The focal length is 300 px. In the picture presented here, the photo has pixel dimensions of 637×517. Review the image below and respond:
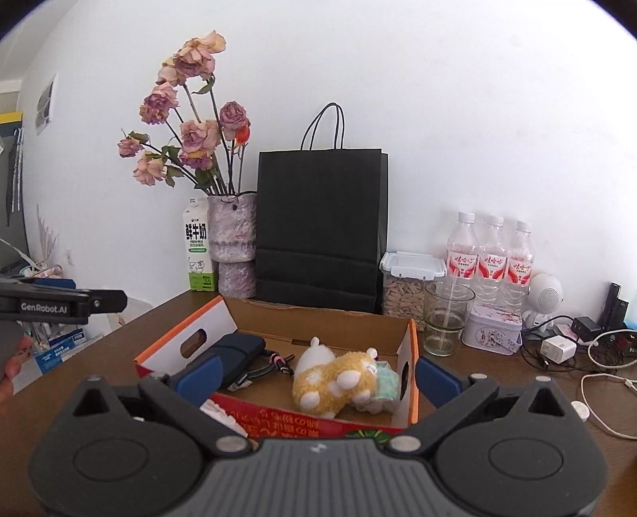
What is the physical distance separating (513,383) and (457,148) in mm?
447

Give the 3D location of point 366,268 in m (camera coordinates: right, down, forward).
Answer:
(0.084, -0.035, 0.527)

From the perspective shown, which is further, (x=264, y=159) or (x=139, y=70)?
(x=139, y=70)

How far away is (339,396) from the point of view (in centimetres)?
30.4

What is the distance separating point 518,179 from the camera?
18.46 inches

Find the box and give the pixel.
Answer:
(414,358)

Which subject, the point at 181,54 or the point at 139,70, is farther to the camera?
the point at 139,70

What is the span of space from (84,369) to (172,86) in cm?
56.2

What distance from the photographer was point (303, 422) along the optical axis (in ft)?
0.843

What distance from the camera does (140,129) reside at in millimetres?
761

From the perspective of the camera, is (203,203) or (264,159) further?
(203,203)

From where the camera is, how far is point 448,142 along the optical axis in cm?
50.0

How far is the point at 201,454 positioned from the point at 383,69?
679 mm

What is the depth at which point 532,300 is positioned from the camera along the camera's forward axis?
480mm

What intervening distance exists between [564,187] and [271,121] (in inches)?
26.44

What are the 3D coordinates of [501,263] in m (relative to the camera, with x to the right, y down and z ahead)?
(0.349, -0.048, 0.491)

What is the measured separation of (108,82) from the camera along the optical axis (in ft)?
2.471

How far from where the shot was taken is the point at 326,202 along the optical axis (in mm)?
522
